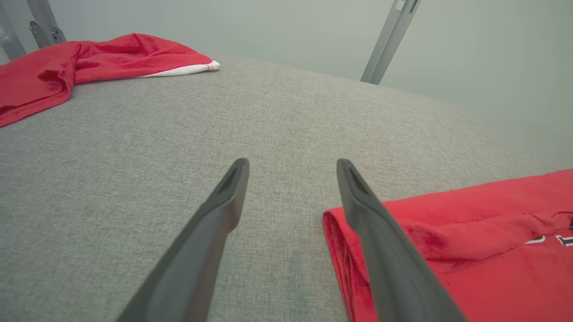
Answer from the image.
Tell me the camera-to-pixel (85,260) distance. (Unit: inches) 4.9
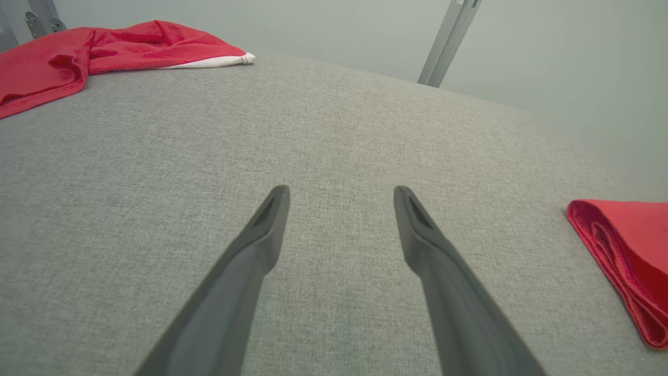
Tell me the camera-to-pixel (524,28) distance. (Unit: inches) 20.0
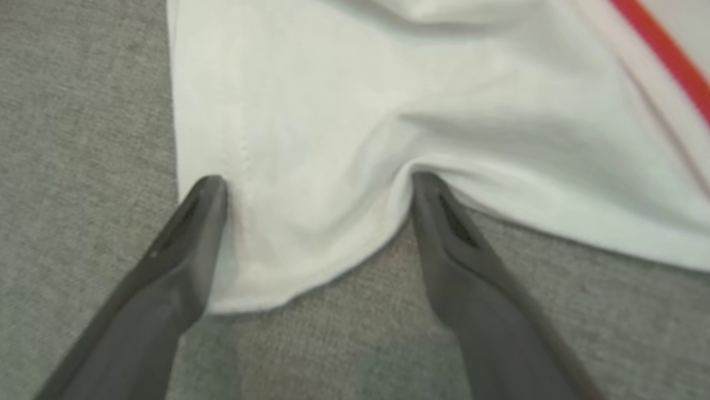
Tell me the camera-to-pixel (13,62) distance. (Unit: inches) 4.7
